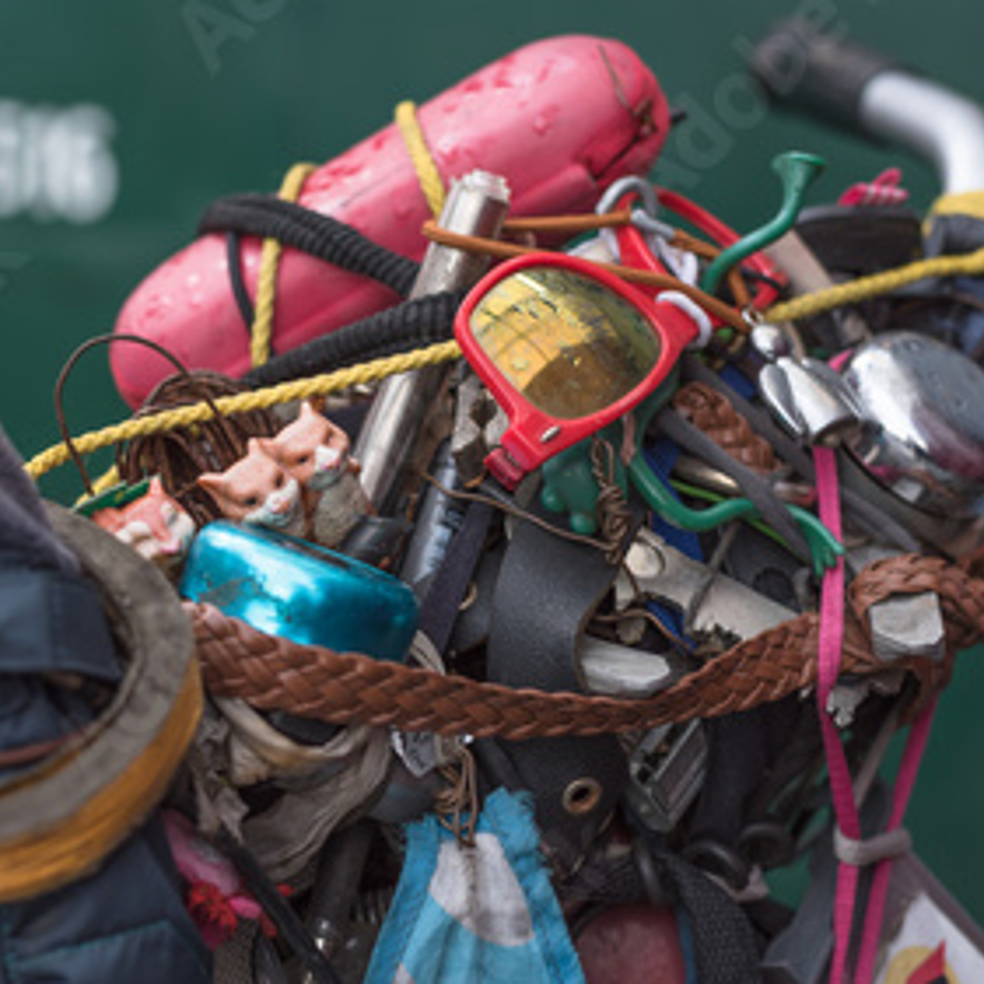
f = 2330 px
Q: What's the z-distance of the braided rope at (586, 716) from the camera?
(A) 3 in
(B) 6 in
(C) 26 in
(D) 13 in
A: C
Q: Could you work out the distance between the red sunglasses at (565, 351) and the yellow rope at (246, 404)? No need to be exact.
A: 4 in
